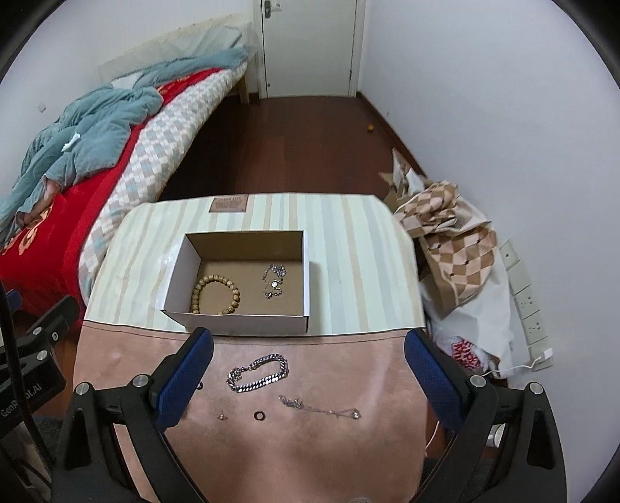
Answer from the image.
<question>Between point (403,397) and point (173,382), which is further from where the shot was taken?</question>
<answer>point (403,397)</answer>
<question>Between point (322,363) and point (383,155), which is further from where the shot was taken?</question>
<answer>point (383,155)</answer>
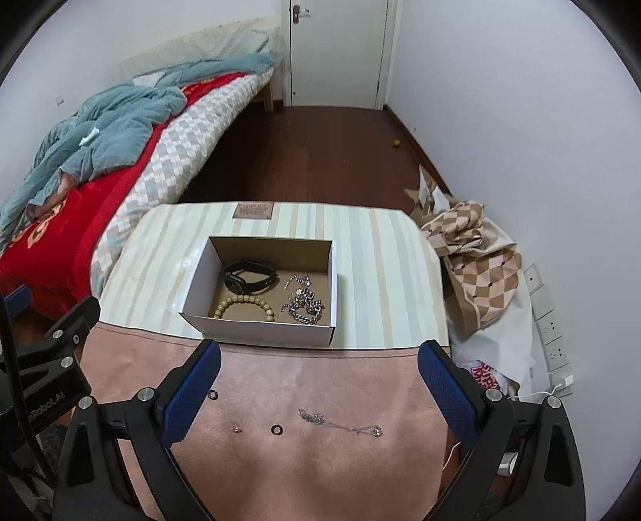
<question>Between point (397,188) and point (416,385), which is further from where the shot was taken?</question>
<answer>point (397,188)</answer>
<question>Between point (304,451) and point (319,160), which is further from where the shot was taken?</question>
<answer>point (319,160)</answer>
